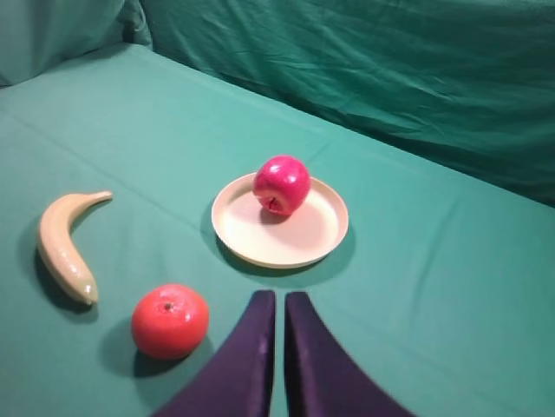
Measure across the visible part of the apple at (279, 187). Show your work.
True span ≈ 7.5 cm
Edges: (263, 207), (301, 162)
Span in pixels = √((301 − 263)² + (207 − 162)²) = 59 px
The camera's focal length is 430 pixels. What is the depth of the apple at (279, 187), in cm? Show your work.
Distance = focal length × true span ÷ span in pixels = 430 × 7.5 ÷ 59 = 54.7 cm
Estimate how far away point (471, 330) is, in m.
0.471
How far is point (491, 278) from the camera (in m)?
0.523
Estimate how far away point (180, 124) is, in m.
0.716
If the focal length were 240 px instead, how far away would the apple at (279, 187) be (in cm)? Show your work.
Distance = focal length × true span ÷ span in pixels = 240 × 7.5 ÷ 59 = 30.5 cm
